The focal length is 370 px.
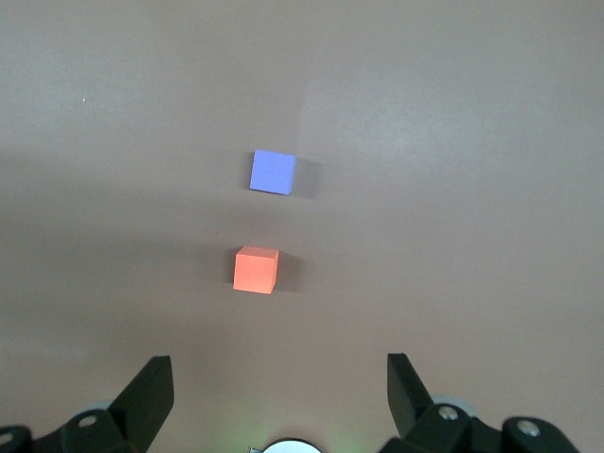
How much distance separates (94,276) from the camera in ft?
2.221

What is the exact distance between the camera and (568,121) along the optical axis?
0.577 meters

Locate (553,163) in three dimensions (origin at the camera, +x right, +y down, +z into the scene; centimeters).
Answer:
(40.6, -10.5, 59.0)

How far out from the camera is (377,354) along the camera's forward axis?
2.192 feet

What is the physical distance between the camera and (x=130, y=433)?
0.382ft

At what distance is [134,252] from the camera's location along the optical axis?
26.12 inches

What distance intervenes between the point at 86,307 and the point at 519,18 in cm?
89.2

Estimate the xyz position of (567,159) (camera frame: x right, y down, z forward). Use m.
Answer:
(0.427, -0.112, 0.587)

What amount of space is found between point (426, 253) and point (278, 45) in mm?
423

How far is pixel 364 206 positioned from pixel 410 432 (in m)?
0.536

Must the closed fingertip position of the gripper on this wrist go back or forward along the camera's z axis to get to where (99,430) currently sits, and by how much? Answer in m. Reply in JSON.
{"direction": "back", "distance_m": 0.065}

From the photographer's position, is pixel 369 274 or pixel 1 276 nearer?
pixel 369 274

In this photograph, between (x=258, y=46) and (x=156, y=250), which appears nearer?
(x=258, y=46)

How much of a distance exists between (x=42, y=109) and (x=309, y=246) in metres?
0.520

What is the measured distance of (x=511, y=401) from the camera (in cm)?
66.8

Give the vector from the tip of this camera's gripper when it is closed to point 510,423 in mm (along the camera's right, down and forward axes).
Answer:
(66, -7, -67)

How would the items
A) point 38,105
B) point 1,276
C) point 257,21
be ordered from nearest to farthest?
point 257,21, point 38,105, point 1,276

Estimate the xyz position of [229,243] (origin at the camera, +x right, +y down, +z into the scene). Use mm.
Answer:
(-132, 28, 649)

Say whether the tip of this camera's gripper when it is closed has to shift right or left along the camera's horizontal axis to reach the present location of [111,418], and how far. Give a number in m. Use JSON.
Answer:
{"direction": "left", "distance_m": 0.047}

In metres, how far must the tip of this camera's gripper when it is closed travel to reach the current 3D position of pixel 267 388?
0.589

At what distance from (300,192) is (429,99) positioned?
25.8cm

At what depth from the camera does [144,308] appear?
0.682 meters

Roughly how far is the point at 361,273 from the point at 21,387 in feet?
2.359

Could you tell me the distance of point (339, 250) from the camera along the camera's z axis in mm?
639

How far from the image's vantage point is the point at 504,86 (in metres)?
0.574

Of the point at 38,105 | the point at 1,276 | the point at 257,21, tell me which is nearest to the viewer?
the point at 257,21

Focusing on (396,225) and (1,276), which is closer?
(396,225)
